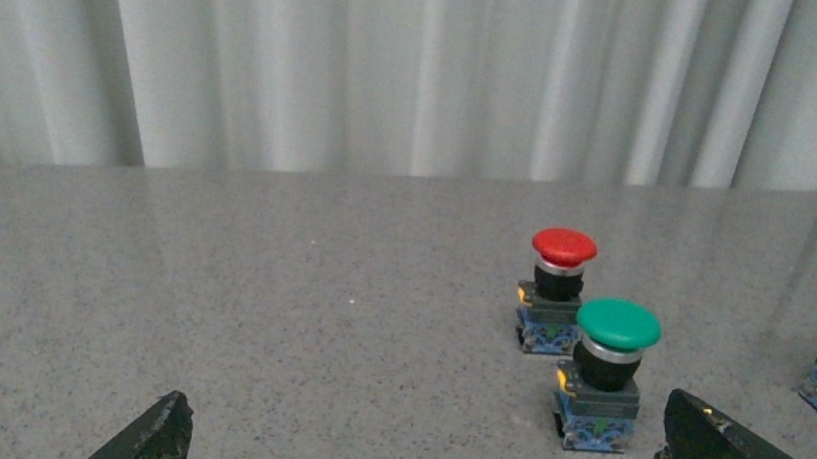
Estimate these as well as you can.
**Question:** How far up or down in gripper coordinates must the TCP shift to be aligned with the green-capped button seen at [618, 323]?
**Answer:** Down by 0.082m.

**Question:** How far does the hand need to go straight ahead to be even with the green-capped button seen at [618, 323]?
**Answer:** About 0.144m.

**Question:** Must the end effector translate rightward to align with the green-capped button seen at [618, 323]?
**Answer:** yep

